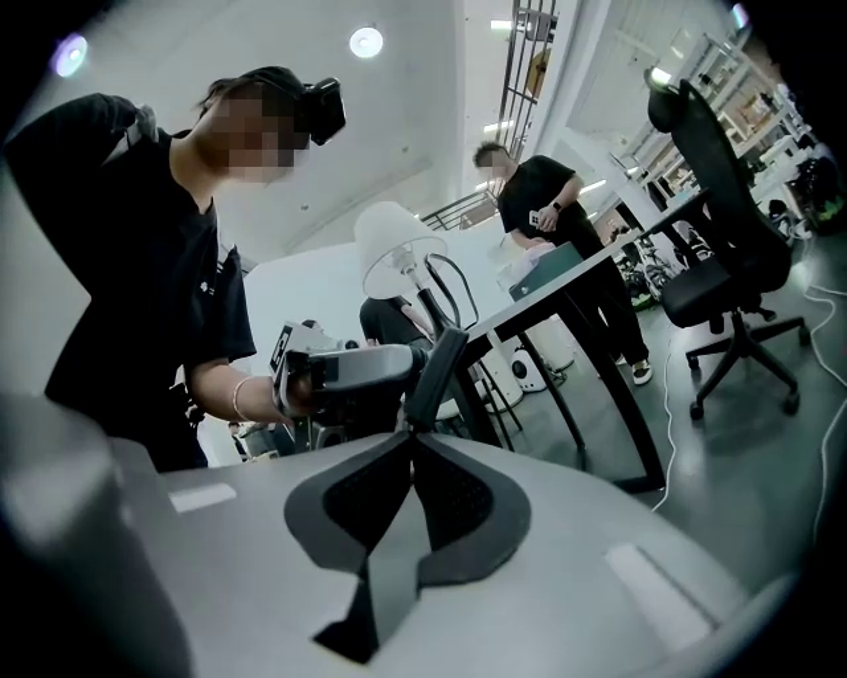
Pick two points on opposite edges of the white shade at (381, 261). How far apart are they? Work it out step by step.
Real size ≈ 17.7 cm
Opposite edges: (362, 285), (416, 219)
Apparent size = √((416 − 362)² + (285 − 219)²) = 85 px
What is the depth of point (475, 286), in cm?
235.2
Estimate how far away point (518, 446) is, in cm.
106.8
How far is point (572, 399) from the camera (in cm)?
116.4
